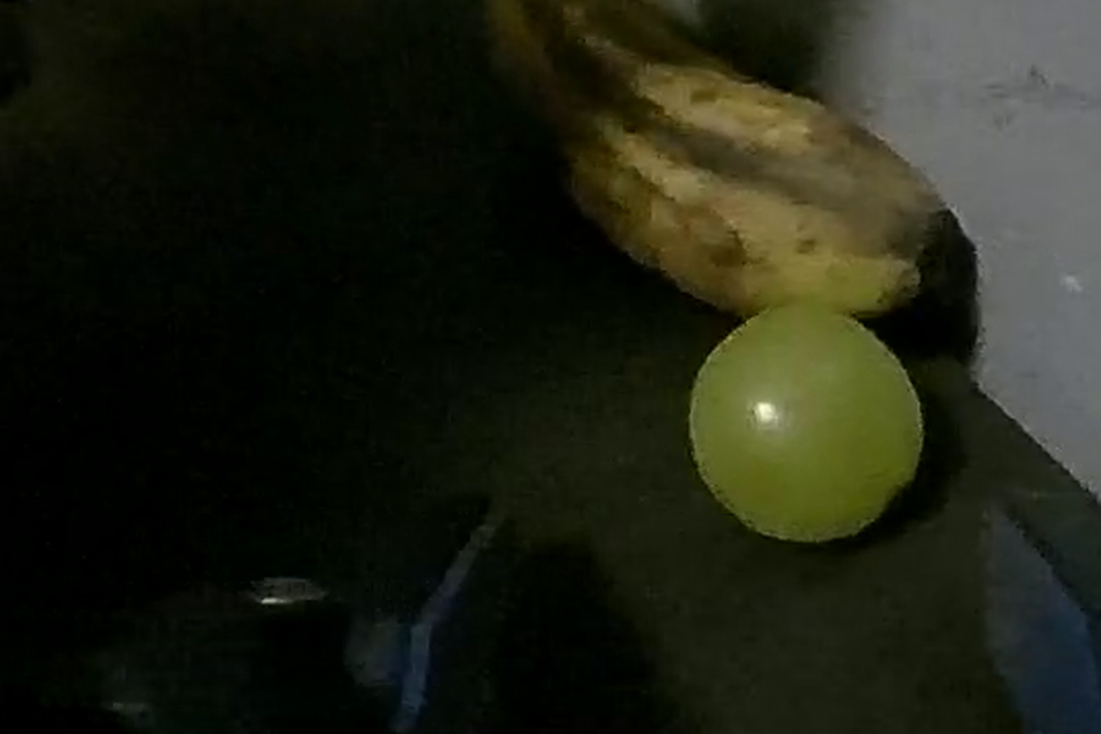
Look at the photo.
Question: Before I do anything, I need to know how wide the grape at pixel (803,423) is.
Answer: 28 millimetres

